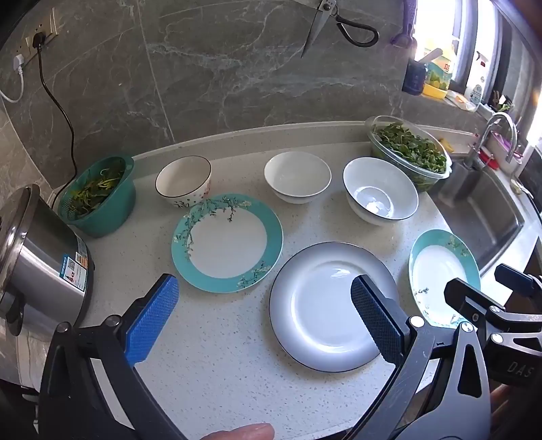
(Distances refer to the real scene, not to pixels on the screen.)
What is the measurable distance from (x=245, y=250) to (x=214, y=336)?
145 mm

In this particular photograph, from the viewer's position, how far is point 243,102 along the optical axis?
38.3 centimetres

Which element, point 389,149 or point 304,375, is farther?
point 389,149

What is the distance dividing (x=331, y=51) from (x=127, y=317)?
0.50 m

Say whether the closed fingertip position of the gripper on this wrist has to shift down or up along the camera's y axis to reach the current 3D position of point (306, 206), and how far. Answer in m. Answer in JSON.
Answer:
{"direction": "up", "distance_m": 0.059}

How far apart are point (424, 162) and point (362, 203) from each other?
0.730 ft

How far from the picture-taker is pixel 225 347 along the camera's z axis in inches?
9.65

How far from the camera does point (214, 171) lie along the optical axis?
0.45 metres

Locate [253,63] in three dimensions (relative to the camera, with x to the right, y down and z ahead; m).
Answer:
(-0.029, -0.302, 0.315)

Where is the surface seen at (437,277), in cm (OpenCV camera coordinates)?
(32.2, 11.1, 28.3)

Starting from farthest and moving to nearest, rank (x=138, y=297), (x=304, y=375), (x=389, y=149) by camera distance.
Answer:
(x=389, y=149) > (x=138, y=297) > (x=304, y=375)

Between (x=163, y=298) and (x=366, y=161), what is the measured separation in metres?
0.41

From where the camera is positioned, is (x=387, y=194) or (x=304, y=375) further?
(x=387, y=194)

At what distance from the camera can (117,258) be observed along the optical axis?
0.35 m

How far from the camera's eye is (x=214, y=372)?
22.2cm

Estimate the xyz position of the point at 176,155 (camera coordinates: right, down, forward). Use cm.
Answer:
(-21.9, -15.3, 43.9)

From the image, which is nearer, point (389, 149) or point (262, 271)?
point (262, 271)

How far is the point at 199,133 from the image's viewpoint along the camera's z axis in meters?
0.42

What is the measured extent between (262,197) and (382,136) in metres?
0.34

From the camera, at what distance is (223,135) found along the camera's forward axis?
17.10 inches

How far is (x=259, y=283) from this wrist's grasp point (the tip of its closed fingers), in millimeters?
182

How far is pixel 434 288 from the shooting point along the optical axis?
0.27 m

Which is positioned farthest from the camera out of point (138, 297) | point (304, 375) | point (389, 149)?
point (389, 149)

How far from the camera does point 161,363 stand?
22.5 centimetres

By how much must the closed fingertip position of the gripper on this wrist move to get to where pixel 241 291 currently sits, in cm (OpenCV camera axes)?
(-4.1, 7.3, 16.3)

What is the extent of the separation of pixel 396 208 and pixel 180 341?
0.44 meters

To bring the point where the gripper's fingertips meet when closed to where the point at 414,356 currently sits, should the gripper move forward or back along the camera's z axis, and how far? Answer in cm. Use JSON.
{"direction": "back", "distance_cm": 8.6}
